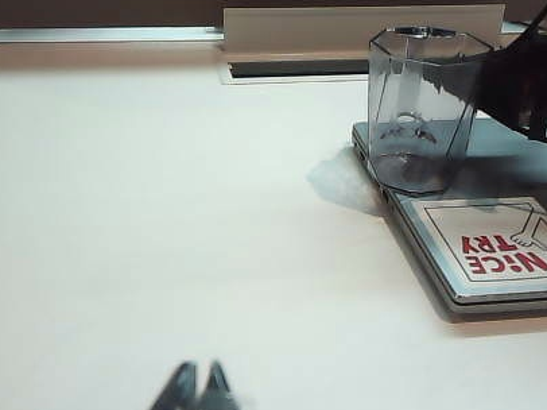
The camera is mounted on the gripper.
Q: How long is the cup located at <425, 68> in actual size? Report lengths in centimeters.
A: 12.0
